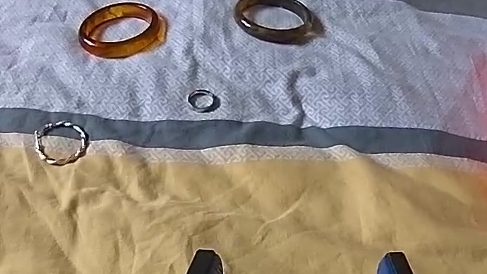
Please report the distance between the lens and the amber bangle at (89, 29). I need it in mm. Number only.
367
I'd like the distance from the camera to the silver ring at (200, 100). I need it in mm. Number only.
338
